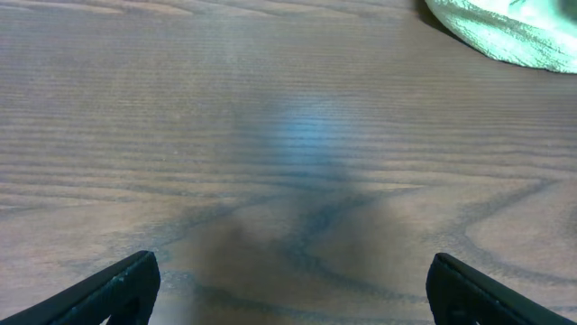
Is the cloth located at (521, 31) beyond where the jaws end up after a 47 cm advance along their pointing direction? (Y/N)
N
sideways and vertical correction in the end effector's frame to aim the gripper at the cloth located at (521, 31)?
Right 9.1 in; up 2.5 in
